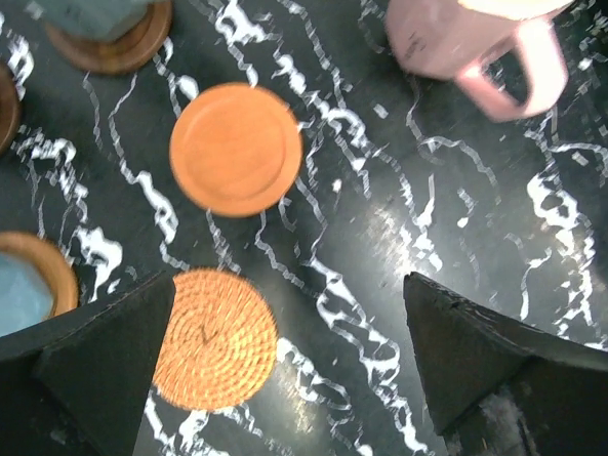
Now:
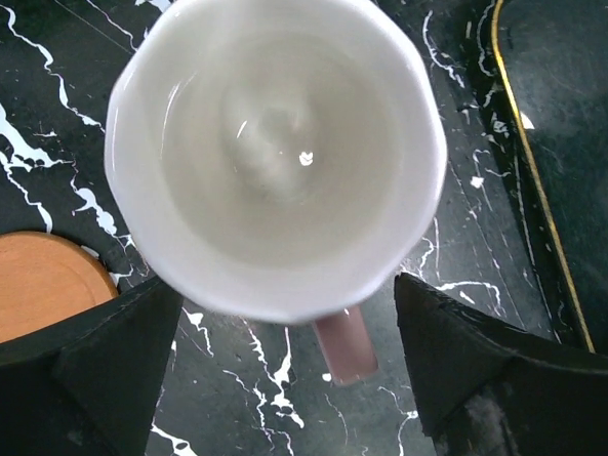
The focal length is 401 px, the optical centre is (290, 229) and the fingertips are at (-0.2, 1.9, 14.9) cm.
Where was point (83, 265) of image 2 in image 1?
[281, 110]
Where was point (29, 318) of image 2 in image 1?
[231, 150]
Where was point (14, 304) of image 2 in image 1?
[222, 140]
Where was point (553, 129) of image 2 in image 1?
out of view
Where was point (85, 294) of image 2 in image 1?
[279, 135]
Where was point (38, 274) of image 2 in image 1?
[245, 116]
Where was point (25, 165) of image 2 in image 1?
[242, 40]
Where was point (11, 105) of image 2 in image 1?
out of view
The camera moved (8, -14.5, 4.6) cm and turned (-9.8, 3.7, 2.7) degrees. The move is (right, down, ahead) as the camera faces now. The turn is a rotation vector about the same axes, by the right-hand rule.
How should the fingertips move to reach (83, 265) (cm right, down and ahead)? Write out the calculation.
In image 1: (281, 110)
Lens distortion: small
With the camera's turn undone = (281, 110) rotated by (9.8, -3.7, -2.7) degrees = (246, 31)
Disparity in y = 31 - 265 = -234 px
Pixels from centre = 31 - 229 = -198 px
Depth = (focal length · move down - pixels from centre · move ahead) / disparity = (401 · (-14.5) - (-198) · 4.6) / (-234) = (-5814.5 - (-910.8)) / (-234) = -4903.7 / (-234) = 21.0 cm
Right of the camera = (x - centre x) · depth / focal length = (83 - 290) · 21.0 / 401 = -10.8 cm
Down from the camera = (y - centre y) · depth / focal length = (265 - 229) · 21.0 / 401 = 1.9 cm
From the fingertips = (right, down, depth) - fingertips = (-10.8, 1.9, 21.0) - (-0.2, 1.9, 14.9) = (-10.6, 0.0, 6.1) cm
Between the fingers? no
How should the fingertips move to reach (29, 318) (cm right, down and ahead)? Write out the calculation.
In image 1: (231, 150)
Lens distortion: small
With the camera's turn undone = (231, 150) rotated by (9.8, -3.7, -2.7) degrees = (195, 78)
Disparity in y = 78 - 318 = -240 px
Pixels from centre = 78 - 229 = -151 px
Depth = (focal length · move down - pixels from centre · move ahead) / disparity = (401 · (-14.5) - (-151) · 4.6) / (-240) = (-5814.5 - (-694.6)) / (-240) = -5119.9 / (-240) = 21.3 cm
Right of the camera ≈ -14.1 cm
Down from the camera ≈ 4.8 cm
From the fingertips = (right, down, depth) - fingertips = (-14.1, 4.8, 21.3) - (-0.2, 1.9, 14.9) = (-13.9, 2.9, 6.4) cm
Between the fingers? no
